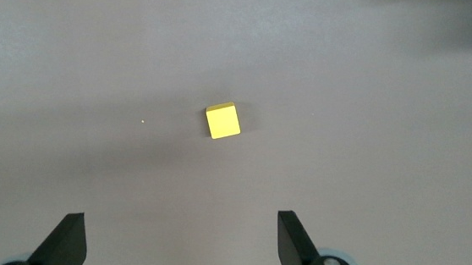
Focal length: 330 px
How far left or right of the fingertips is the block?
Right: 4.7 cm.
Give the along-axis distance from the fingertip plane to the block.
39.4 cm.
